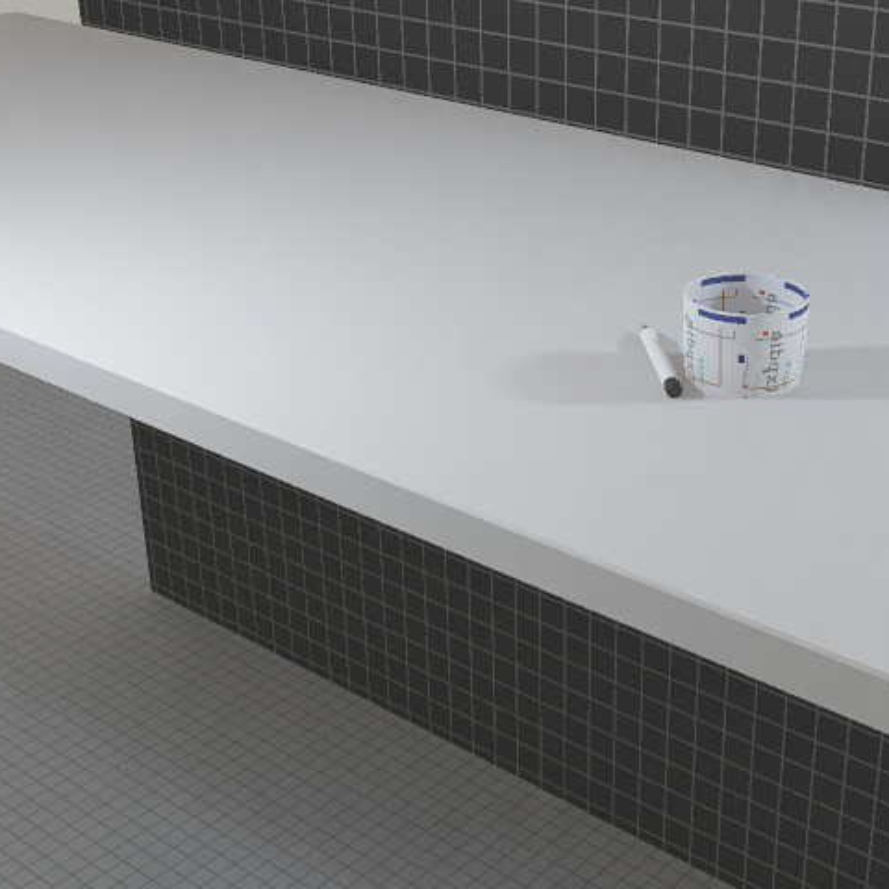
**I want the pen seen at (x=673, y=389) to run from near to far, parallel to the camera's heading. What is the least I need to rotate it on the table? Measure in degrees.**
roughly 3°

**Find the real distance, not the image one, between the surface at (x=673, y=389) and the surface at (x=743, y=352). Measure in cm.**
roughly 4.7 centimetres

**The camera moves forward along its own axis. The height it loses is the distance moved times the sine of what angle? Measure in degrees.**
roughly 25°

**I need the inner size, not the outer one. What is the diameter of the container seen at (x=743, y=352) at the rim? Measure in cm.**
roughly 7.2 centimetres

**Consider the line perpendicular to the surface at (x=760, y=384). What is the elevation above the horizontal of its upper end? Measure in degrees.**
roughly 5°

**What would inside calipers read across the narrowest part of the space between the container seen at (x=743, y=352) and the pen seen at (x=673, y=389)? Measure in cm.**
roughly 0.7 centimetres

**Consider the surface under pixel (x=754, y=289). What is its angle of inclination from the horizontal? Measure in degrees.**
roughly 89°

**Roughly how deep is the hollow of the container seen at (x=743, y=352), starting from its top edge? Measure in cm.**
roughly 4.6 centimetres

